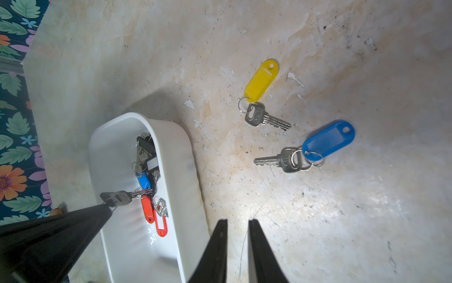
Checking: how far is the silver key at (280, 160) from my camera right now, in cm? Return JSON.
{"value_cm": 17.3}
Check the distance from my fingertips to the blue tag at (327, 142). Measure in cm. Return JSON.
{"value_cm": 11.6}
Looking down from my wrist, is the silver key at (280, 160) off to my left? Return JSON.
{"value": false}
Looking down the gripper's axis, how far ahead of the tips is the yellow-tagged key at (266, 74), in cm? Return JSON.
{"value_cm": 12.0}
Are you pointing at the yellow-tagged key at (266, 74) closely enough that the miss is under 4 cm? Return JSON.
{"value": false}
